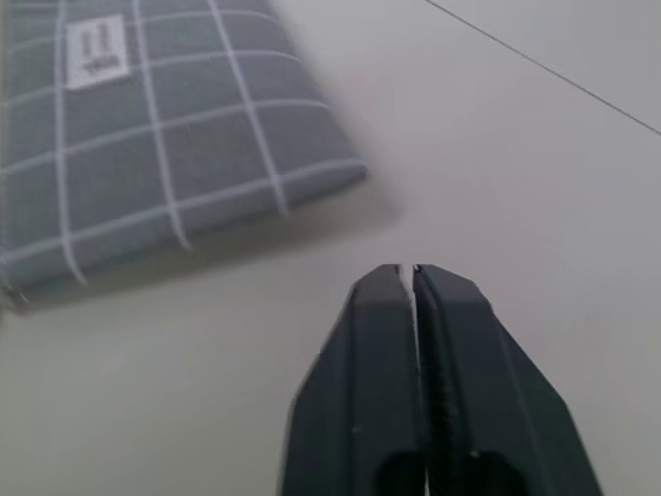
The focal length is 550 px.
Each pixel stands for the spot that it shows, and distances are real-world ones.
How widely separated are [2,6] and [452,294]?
11.51 inches

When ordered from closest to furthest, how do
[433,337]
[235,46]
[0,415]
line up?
[433,337] < [0,415] < [235,46]

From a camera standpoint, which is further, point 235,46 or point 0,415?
point 235,46

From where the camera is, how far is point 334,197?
213 millimetres

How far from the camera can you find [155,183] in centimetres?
19.5

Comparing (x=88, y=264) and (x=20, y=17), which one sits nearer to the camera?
(x=88, y=264)

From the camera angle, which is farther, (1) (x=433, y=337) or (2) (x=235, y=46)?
(2) (x=235, y=46)

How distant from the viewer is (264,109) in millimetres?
218

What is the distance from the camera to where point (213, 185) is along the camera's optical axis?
0.194 m

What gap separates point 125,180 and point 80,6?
13.1cm

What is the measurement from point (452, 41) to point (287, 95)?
0.128m

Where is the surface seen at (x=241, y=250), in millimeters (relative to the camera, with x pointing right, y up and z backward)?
(-31, -1, -197)

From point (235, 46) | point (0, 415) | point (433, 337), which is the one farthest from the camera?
point (235, 46)

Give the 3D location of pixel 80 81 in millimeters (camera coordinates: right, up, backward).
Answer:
(-104, 69, -232)

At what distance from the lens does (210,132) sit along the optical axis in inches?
8.22

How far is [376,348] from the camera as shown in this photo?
6.9 centimetres

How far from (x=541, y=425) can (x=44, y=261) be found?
0.544ft

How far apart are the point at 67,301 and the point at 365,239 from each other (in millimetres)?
103

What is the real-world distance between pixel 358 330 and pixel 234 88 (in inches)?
6.92

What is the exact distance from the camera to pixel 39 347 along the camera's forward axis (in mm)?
175

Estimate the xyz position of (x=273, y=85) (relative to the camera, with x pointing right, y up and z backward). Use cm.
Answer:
(-2.4, 6.8, -23.0)

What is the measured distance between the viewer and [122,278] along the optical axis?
190mm

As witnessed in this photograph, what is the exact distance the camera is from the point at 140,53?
242mm
